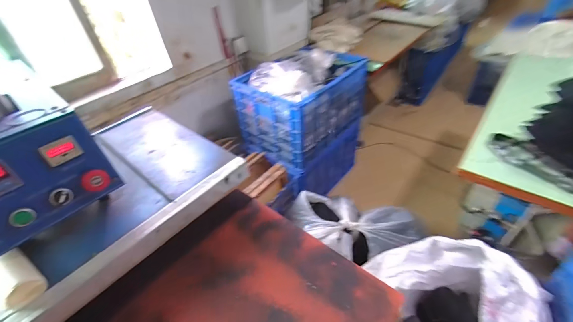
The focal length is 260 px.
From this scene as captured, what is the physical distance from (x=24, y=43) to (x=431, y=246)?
168.0 centimetres

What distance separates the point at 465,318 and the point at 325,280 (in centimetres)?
88.5

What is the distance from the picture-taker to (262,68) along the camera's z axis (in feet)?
4.253

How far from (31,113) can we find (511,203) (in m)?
1.568

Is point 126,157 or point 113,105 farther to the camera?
point 113,105

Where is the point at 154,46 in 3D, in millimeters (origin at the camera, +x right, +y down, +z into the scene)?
(-605, -524, 1201)

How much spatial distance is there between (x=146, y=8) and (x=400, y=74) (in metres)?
1.973

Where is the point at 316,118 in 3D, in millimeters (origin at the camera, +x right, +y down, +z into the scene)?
(148, -210, 1302)

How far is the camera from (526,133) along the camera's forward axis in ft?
2.909

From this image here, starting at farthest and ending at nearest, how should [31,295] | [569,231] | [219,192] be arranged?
[569,231] → [219,192] → [31,295]

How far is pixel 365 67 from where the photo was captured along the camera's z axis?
143.5 centimetres

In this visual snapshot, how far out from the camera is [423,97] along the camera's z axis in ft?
7.844

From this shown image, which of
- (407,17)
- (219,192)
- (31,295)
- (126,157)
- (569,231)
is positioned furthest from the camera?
(407,17)

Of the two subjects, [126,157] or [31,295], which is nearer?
[31,295]

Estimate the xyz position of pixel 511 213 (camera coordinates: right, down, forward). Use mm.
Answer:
(966, 224, 1124)

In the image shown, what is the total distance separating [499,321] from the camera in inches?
32.38

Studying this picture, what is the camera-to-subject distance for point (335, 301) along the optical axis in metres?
0.530

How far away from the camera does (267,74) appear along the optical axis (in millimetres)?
1252

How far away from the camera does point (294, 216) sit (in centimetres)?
124.6

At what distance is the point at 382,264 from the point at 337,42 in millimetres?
1297

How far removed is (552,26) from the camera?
6.216ft

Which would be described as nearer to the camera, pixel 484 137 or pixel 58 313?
pixel 58 313

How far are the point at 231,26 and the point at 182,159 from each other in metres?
1.041
